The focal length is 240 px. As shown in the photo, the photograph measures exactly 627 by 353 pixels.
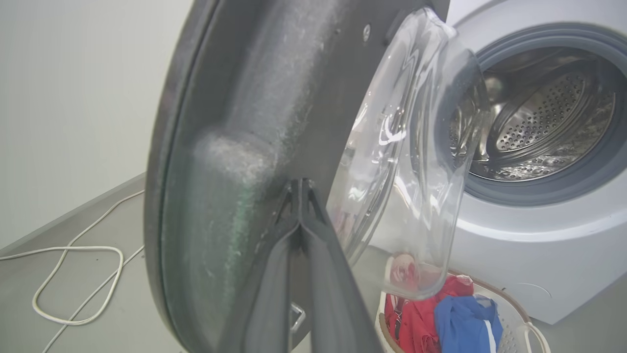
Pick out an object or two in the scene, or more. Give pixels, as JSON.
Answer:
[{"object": "pale cable", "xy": [73, 250]}, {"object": "washing machine door", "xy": [235, 147]}]

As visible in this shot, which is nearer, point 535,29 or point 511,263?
point 535,29

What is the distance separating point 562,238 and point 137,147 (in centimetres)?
118.5

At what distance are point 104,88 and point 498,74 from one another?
3.753 feet

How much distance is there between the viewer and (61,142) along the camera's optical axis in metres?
0.597

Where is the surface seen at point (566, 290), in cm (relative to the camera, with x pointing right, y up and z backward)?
(60.1, -28.3, -52.4)

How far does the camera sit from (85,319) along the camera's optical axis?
53.8 cm

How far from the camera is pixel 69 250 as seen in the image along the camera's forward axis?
68.7cm

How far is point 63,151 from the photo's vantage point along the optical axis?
607mm

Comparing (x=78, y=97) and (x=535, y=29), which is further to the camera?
(x=78, y=97)

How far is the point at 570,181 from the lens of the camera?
1.463ft

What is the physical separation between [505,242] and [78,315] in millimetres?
1021

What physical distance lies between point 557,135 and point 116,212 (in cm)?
140.9

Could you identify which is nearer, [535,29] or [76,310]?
[535,29]

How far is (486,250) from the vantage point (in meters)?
0.559

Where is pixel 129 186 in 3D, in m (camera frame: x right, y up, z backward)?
(-0.666, -0.058, -0.866)

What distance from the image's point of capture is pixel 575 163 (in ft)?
1.487

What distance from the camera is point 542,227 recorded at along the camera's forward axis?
495 millimetres
